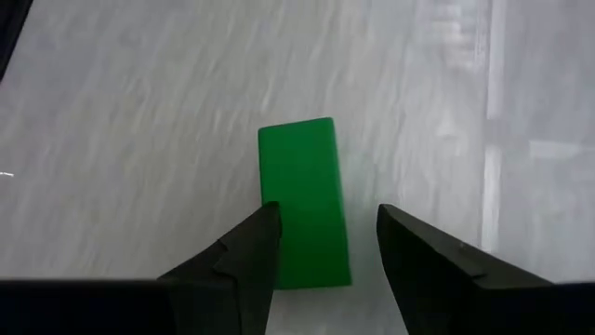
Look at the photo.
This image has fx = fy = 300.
Where along the depth axis is the spot at pixel column 497, row 126, counting from the camera? (Unit: cm) A rough figure will do. approx. 11 cm
Please determine whether the spot at pixel column 326, row 171 is closer to the camera than the spot at pixel column 196, row 110. Yes or no? yes
So how far away from us is the spot at pixel column 458, row 260 in this picture? (Unit: cm) A rough figure will do. approx. 6 cm
So how far away from us is the spot at pixel column 158, row 20 in this picture? (Unit: cm) A rough figure will do. approx. 16 cm
quick q: the spot at pixel column 467, row 194 under 7.1 cm from the cam? Yes or no? no
Please tell me the depth of the spot at pixel column 573, row 106 as seen from the camera. (Unit: cm) A rough figure will do. approx. 11 cm
Give an estimate of the distance between the spot at pixel column 573, row 106 and the spot at pixel column 326, row 171. (Unit: cm) A rough figure will do. approx. 10 cm
